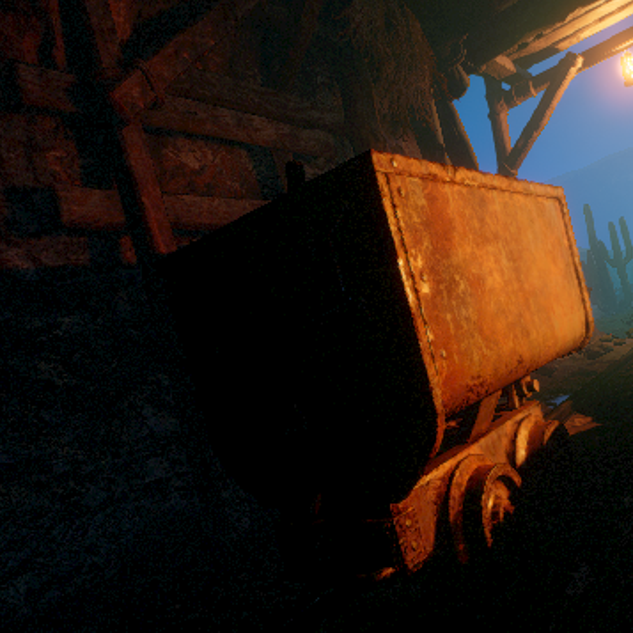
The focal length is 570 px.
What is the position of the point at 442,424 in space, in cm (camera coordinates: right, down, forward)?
(35, 29, 148)

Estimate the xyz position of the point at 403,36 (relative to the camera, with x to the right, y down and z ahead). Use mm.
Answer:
(875, -2617, 5622)

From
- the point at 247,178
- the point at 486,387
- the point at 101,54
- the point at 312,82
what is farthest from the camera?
the point at 312,82

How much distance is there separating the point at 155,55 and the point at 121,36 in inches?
17.2

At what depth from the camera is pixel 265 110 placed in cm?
505

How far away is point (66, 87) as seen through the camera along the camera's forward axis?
3.85 m

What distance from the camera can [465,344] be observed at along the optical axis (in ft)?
5.37

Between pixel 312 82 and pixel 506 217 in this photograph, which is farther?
pixel 312 82

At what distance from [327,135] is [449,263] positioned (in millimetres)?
4166

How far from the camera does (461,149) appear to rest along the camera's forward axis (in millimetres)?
7789

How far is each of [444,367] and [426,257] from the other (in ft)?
1.03

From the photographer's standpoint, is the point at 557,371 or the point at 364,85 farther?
the point at 557,371

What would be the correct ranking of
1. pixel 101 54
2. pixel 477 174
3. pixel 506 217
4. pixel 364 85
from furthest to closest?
1. pixel 364 85
2. pixel 101 54
3. pixel 506 217
4. pixel 477 174

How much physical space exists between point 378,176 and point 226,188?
3.64 meters

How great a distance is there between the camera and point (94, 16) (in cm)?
388

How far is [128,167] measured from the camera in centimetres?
381

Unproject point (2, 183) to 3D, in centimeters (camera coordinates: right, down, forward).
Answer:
(-183, -76, 386)

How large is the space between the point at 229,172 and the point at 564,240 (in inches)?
127

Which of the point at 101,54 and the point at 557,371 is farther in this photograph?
the point at 557,371

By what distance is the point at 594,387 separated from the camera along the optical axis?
4.79m

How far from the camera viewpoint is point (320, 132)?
18.0 feet

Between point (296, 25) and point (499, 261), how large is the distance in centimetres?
397

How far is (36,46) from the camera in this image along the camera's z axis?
3.84 meters
